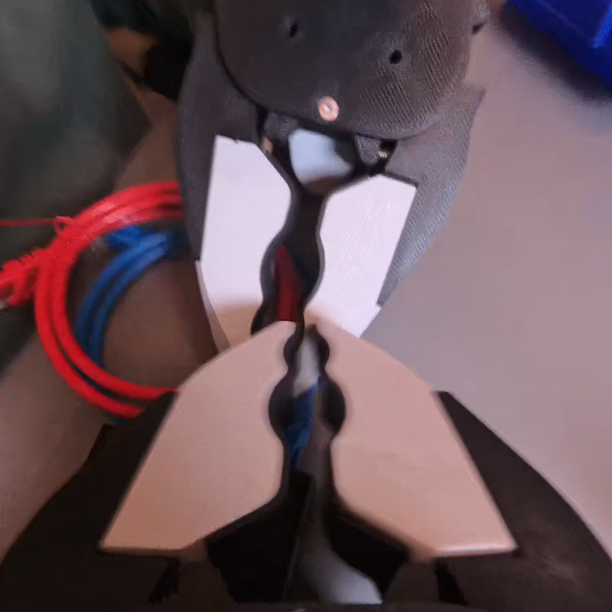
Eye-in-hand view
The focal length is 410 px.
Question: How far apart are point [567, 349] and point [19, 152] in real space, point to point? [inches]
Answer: 11.3 inches

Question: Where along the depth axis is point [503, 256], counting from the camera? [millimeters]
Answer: 213 millimeters

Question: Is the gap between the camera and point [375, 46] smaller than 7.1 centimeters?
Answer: no

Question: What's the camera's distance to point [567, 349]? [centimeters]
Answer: 18.0 centimeters

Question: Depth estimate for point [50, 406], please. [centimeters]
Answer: 19.2 centimeters

